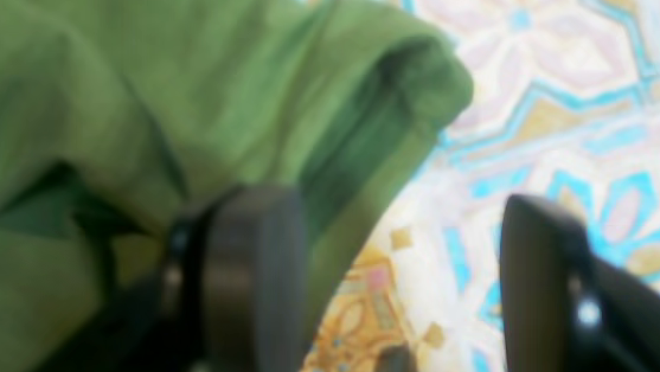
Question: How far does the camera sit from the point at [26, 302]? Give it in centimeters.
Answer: 20

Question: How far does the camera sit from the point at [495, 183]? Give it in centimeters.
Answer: 21

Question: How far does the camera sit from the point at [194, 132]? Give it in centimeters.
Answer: 20

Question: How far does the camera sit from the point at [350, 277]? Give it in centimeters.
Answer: 21

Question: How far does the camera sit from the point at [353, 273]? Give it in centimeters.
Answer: 21

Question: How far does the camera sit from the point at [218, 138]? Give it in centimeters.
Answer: 20

